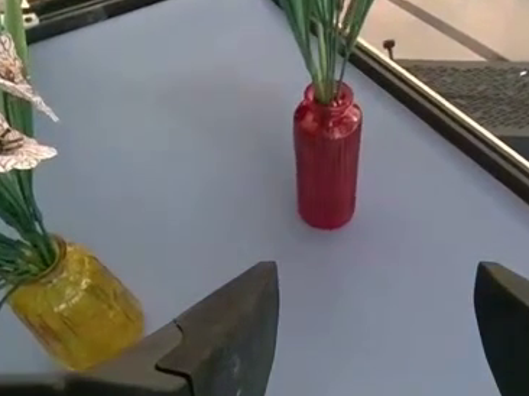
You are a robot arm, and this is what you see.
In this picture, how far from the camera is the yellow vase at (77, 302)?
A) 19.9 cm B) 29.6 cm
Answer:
B
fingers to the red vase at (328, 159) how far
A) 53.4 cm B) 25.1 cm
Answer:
B
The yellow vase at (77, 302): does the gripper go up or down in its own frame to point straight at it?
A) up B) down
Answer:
B
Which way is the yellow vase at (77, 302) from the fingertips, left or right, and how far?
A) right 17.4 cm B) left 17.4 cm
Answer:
B
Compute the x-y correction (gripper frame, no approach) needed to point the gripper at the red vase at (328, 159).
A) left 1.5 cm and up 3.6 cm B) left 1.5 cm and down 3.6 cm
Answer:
B
